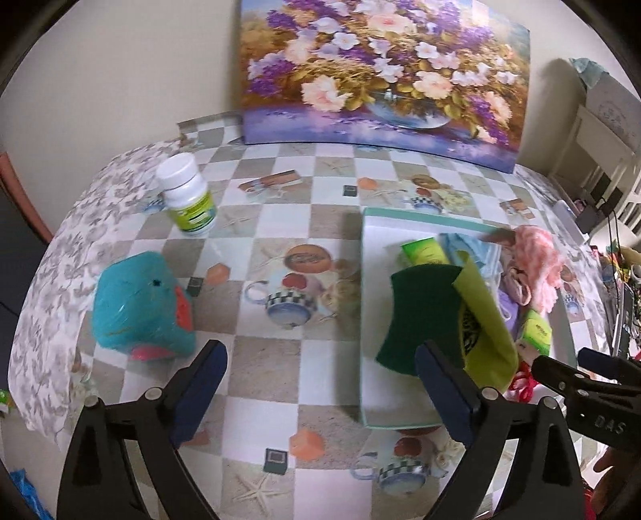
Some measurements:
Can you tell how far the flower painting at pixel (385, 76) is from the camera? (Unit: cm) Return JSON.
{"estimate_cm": 31.8}

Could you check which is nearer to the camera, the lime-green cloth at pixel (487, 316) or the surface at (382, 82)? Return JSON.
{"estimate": "lime-green cloth at pixel (487, 316)"}

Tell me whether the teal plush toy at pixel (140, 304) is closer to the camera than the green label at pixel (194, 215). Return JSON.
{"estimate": true}

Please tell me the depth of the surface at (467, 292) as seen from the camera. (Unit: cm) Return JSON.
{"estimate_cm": 16.5}

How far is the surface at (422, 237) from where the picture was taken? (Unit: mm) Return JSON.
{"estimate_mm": 291}

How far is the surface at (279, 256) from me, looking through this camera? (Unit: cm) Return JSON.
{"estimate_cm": 27.9}

